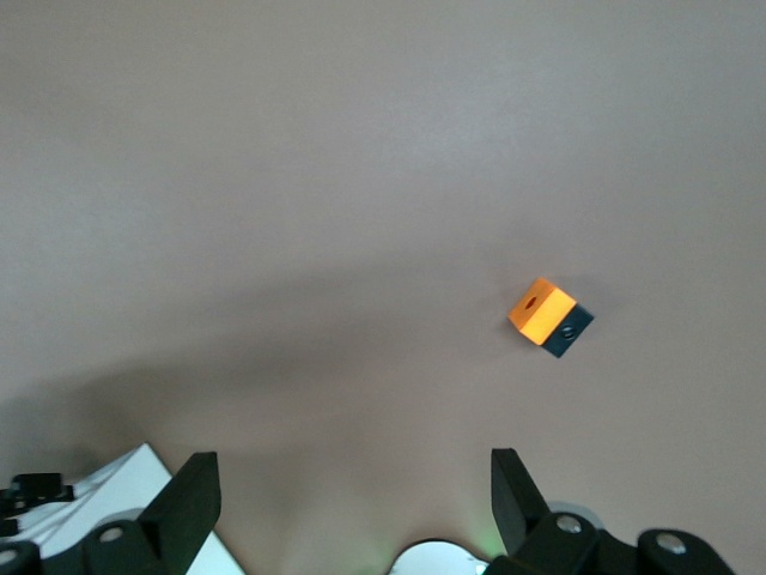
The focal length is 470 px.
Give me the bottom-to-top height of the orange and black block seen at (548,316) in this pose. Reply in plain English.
It's 7.5 centimetres tall.

